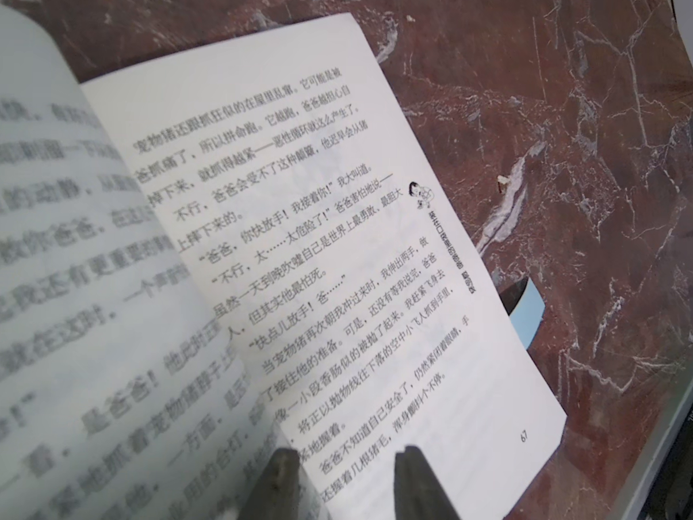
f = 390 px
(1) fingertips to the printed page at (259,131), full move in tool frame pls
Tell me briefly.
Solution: 3.2 centimetres left, 5.7 centimetres up and 8.8 centimetres forward.
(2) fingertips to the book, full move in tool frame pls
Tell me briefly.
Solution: 4.6 centimetres left, 3.9 centimetres up and 6.1 centimetres forward.
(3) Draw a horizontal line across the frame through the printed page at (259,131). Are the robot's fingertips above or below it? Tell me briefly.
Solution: The robot's fingertips appear below the printed page at (259,131) in the frame.
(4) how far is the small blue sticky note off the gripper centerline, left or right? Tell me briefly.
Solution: 10.5 centimetres right, roughly.
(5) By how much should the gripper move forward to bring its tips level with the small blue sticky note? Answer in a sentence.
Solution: The small blue sticky note is 11.8 centimetres ahead.
